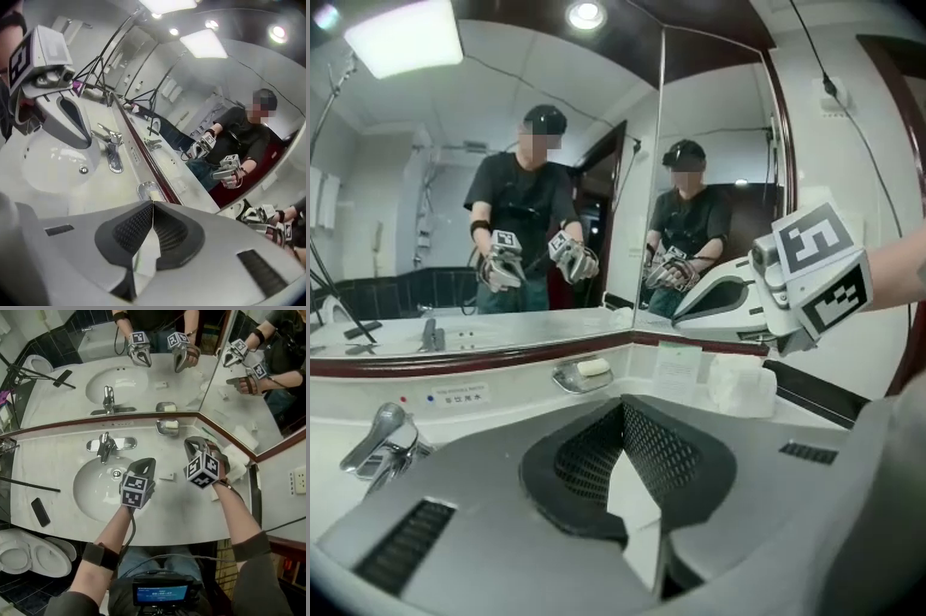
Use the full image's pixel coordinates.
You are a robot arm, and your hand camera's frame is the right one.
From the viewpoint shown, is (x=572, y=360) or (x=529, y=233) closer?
(x=572, y=360)

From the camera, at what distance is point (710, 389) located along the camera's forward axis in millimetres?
397

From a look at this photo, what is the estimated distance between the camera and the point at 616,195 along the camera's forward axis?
35.75 inches

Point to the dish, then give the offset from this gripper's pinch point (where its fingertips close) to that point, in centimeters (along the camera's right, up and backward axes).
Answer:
(569,383), offset (-9.1, -7.8, -18.4)

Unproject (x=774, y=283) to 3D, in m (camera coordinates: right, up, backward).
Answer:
(0.131, 0.021, -0.124)

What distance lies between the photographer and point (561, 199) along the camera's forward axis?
2.483 ft

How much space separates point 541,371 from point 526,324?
0.459 m

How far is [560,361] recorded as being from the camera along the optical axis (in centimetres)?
32.9

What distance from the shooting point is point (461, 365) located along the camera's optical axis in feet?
0.749

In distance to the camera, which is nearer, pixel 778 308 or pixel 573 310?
pixel 778 308

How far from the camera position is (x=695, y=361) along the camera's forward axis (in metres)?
0.353

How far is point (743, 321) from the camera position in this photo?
0.146 metres

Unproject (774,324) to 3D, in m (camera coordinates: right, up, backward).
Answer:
(0.129, -0.014, -0.123)

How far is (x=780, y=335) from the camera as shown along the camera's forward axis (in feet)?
0.378

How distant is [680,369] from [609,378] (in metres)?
0.147

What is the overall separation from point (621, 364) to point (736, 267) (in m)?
0.338

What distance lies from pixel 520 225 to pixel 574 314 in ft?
1.664

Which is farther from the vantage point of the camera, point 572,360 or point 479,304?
point 479,304

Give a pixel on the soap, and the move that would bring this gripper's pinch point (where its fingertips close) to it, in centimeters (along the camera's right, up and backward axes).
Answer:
(595, 369), offset (-5.2, -6.6, -23.0)
